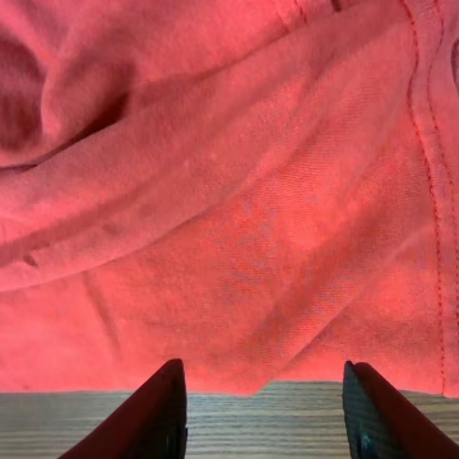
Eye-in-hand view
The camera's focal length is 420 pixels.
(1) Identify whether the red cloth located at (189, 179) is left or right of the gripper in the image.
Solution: Left
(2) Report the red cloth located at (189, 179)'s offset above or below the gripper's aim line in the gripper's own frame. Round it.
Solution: Up 3 centimeters
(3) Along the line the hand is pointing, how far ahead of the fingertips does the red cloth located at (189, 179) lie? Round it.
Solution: Approximately 7 centimeters
